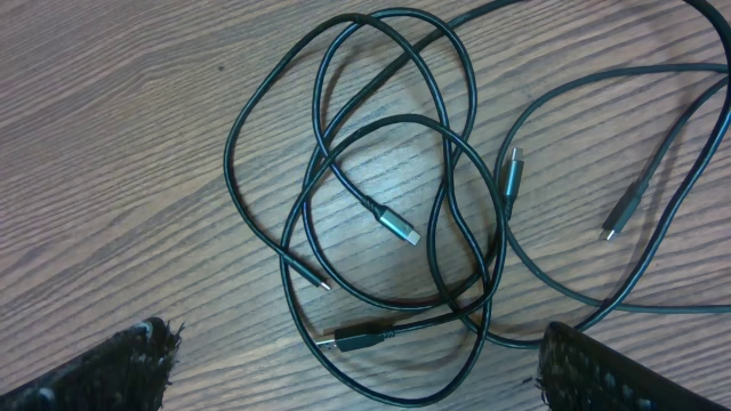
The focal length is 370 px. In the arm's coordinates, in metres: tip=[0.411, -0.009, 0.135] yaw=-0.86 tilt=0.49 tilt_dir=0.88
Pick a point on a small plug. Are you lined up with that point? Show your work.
Small plug: at (625, 207)
Going straight down, the gripper lands at: (382, 269)
Error right in the picture ≈ 0.143 m
Error up in the picture ≈ 0.040 m
Picture right, in the arm's axes = (cos(yaw), sin(yaw)) = (cos(-0.86), sin(-0.86)) = (0.652, -0.758)
Picture up, in the arm's axes = (-sin(yaw), cos(yaw)) = (0.758, 0.652)
Move = error right * picture right + error up * picture up = 0.143 * (0.652, -0.758) + 0.040 * (0.758, 0.652) = (0.124, -0.082) m
New position = tip + move = (0.411, -0.009) + (0.124, -0.082) = (0.535, -0.091) m
Distance to move = sqrt(0.124^2 + (-0.082)^2) = 0.149 m
Lined up (within 0.02 m)? 0.149 >= 0.02, so no
